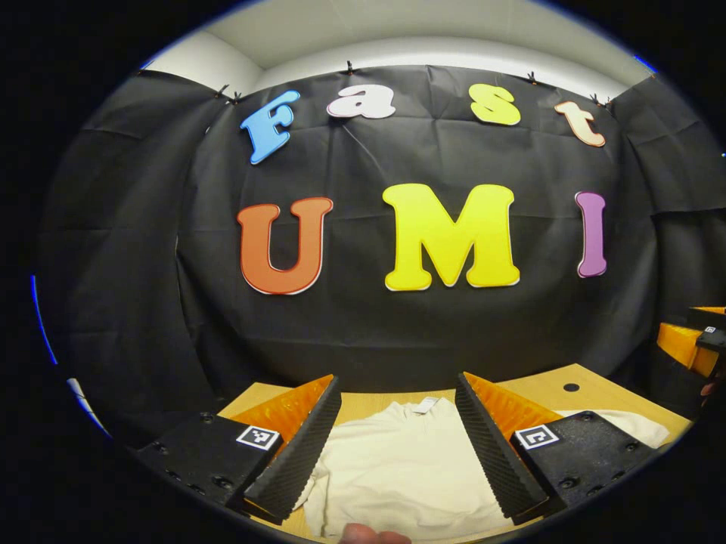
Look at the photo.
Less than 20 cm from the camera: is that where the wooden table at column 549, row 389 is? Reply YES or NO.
NO
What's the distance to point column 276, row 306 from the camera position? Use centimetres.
Roughly 66.0 cm.
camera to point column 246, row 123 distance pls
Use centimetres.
It's about 67.9 cm away.
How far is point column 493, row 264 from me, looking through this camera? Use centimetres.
Roughly 54.0 cm from the viewpoint.
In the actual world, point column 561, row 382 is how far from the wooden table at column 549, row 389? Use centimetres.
Roughly 5.7 cm in a straight line.
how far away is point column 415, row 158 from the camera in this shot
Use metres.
Maybe 0.587 m.
